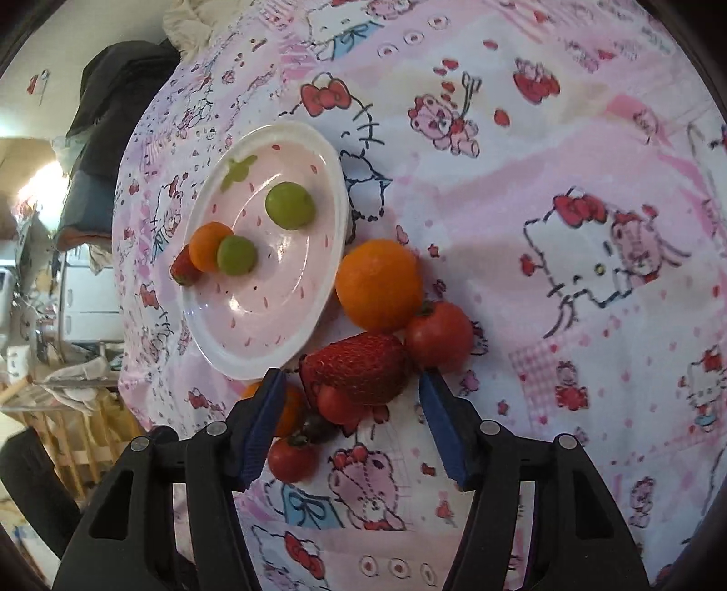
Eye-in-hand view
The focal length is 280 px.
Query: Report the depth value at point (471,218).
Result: 0.116 m
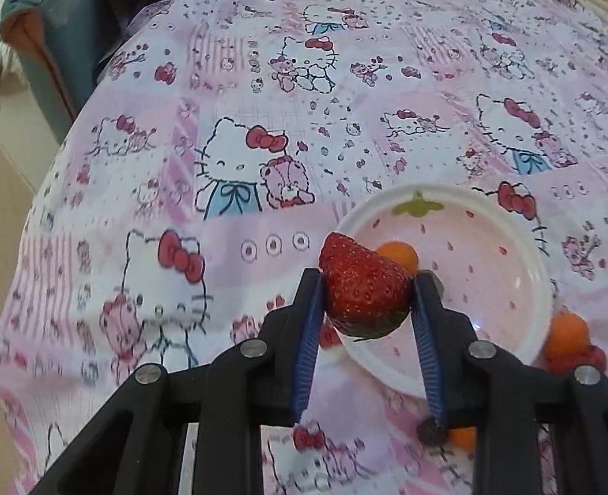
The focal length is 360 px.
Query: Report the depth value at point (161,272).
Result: 0.274 m
